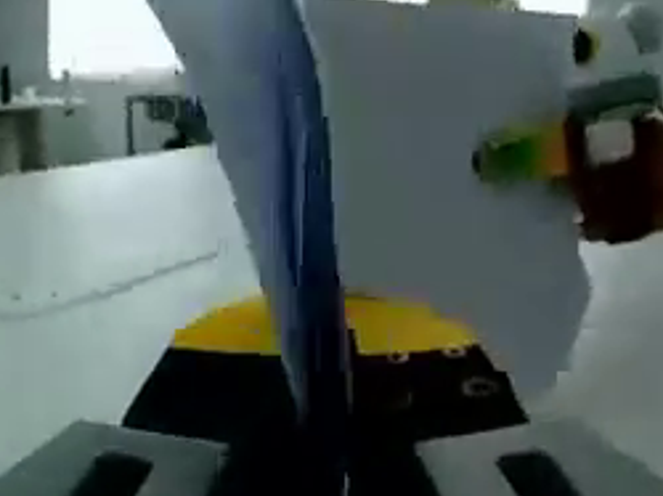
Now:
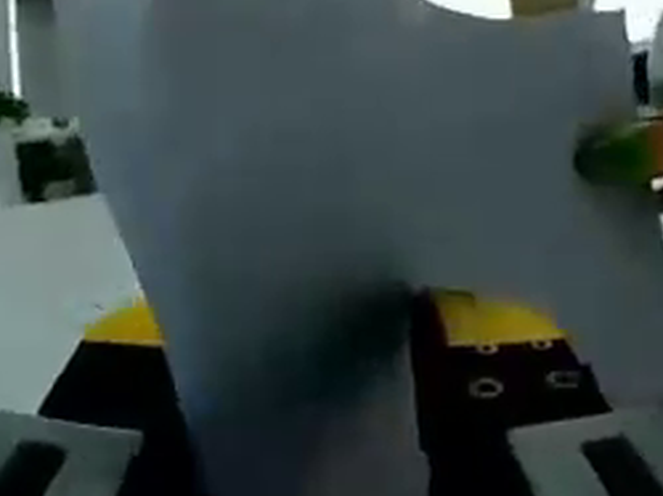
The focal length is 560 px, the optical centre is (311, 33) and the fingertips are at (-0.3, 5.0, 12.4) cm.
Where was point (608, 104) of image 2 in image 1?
[547, 113]
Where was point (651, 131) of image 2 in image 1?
[548, 133]
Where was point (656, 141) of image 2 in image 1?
[553, 143]
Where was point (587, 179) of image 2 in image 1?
[484, 177]
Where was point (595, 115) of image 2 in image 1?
[517, 115]
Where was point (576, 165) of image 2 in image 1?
[475, 164]
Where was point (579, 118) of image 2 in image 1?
[499, 117]
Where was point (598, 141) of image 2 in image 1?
[498, 141]
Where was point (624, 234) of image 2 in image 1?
[527, 235]
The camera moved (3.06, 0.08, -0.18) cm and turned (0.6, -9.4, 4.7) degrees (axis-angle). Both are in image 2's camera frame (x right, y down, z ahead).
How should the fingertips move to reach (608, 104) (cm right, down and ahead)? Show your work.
Match in image 1: (547, 113)
Lens distortion: too large to triangulate
Depth by eye: about 25.0 cm
Right of the camera: about 14.8 cm
Down from the camera: about 3.6 cm
Offset = (right, down, depth) - fingertips = (14.8, 3.6, 25.0) - (-0.3, 5.0, 12.4) = (15.1, -1.4, 12.6) cm
Between the fingers? no
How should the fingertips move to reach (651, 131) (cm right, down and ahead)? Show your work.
Match in image 1: (548, 133)
Lens distortion: too large to triangulate
Depth by eye: about 23.0 cm
Right of the camera: about 16.3 cm
Down from the camera: about 4.7 cm
Offset = (right, down, depth) - fingertips = (16.3, 4.7, 23.0) - (-0.3, 5.0, 12.4) = (16.6, -0.3, 10.6) cm
Between the fingers? no
